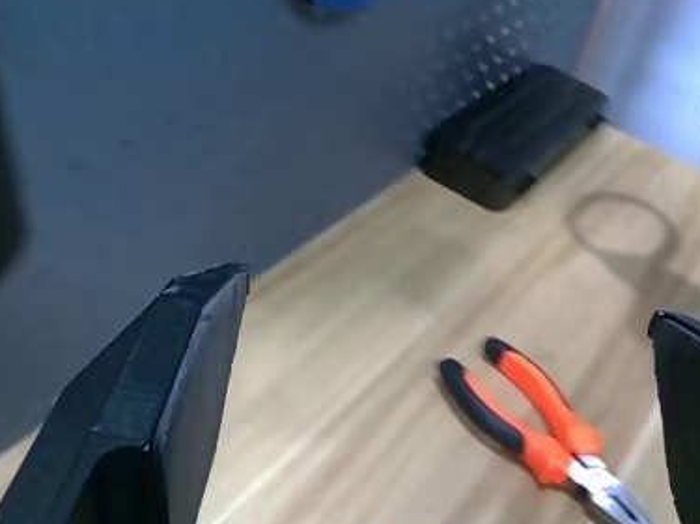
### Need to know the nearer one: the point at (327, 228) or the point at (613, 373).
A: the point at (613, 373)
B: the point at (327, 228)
A: the point at (613, 373)

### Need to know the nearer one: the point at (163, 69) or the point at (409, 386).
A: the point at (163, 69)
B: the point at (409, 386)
A: the point at (163, 69)

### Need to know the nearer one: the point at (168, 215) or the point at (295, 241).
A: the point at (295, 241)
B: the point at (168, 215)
B: the point at (168, 215)

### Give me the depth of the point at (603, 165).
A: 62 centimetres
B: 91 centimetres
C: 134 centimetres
A: 62 centimetres

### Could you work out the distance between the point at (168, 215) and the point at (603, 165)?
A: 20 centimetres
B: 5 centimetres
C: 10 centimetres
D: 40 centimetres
D: 40 centimetres

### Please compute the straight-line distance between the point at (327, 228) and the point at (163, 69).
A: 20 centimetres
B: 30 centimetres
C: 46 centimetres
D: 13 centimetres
A: 20 centimetres

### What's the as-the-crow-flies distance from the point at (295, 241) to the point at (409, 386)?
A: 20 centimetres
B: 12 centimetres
B: 12 centimetres

